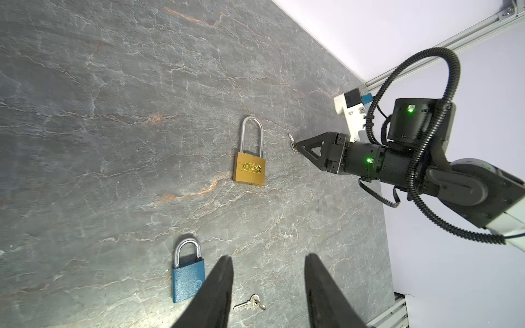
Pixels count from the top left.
Q: side-to-side offset of the silver shackle at [250, 117] from fingertips
Use metres. Number only. Count left as positive.
A: +0.024
Q: side-to-side offset of the smaller blue padlock at [188, 274] from fingertips
Use metres. Number only. Use signs: + is left.
A: +0.091
Q: In the gripper's own coordinates, how far up or down is the smaller blue padlock at [188, 274] from its approach axis in metres? Number only. Count up as positive.
A: -0.125
Q: In the wrist cam view, is the silver shackle at [250, 117] up or down from where the gripper points, and by how much in metres? Number only. Positive means up.
A: +0.003
Q: depth from camera for the smaller blue padlock at [188, 274]
Use metres. Number only.
A: 0.222
